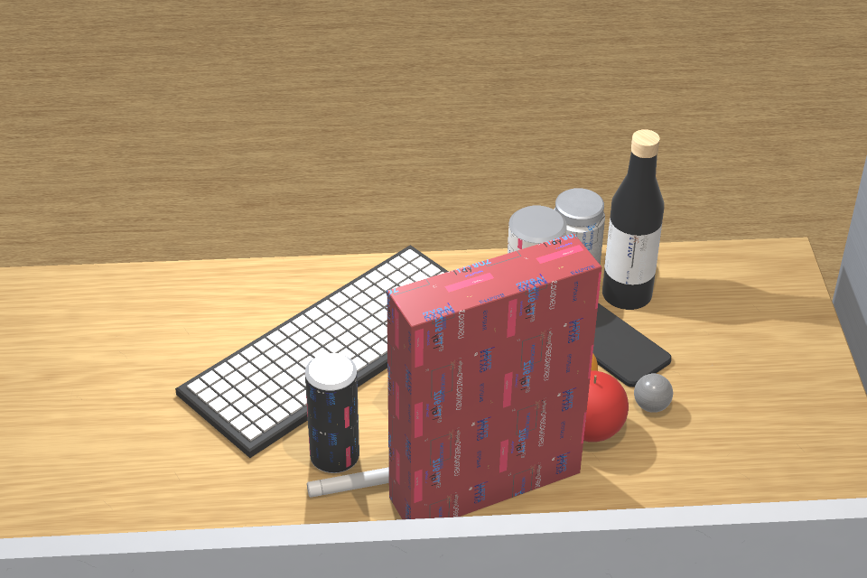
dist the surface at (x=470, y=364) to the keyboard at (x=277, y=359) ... 1.2 ft
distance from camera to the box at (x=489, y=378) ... 5.2 ft
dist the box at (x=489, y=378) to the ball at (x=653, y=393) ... 0.9 ft
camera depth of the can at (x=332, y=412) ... 5.5 ft
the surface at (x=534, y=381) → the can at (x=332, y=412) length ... 0.7 ft
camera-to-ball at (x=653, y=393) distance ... 5.8 ft
